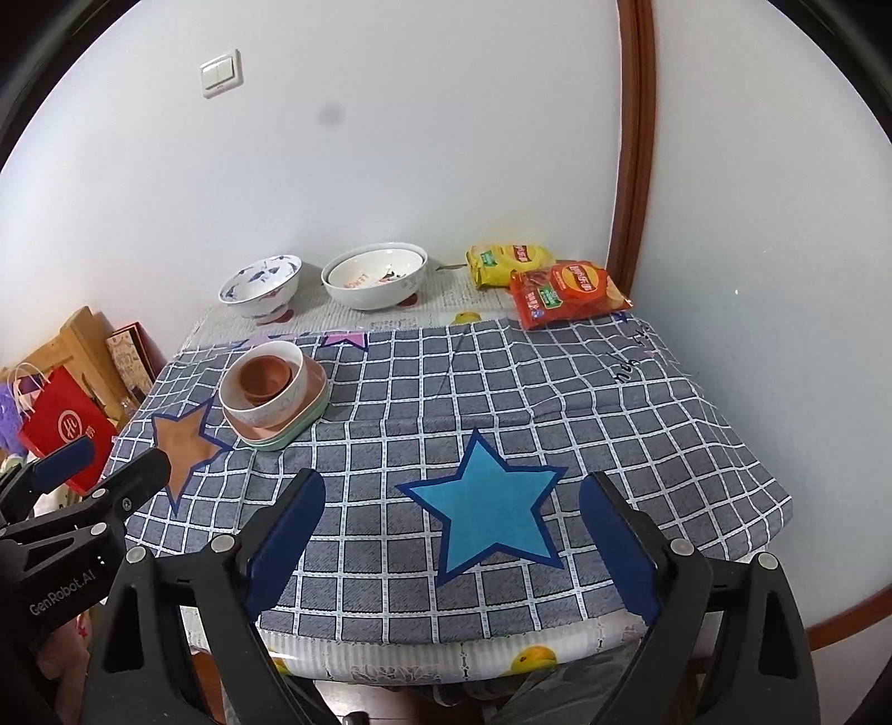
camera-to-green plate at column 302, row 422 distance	38.4 cm
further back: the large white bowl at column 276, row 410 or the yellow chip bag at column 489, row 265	The yellow chip bag
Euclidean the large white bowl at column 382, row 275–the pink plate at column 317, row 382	33.5 cm
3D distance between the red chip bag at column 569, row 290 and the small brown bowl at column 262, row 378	47.4 cm
